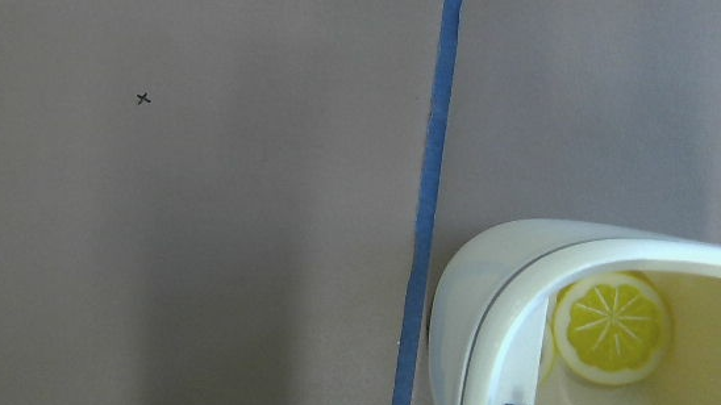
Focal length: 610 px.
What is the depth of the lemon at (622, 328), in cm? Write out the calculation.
Real size ≈ 6.0 cm
Edge pixels: (553, 328), (670, 328)
Size in pixels = 670 − 553 = 117 px
Distance = focal length × real size / size in pixels = 610 × 6.0 / 117 = 31.3 cm
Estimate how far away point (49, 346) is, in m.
0.355
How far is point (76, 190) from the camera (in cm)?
35.3
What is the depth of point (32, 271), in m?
0.356
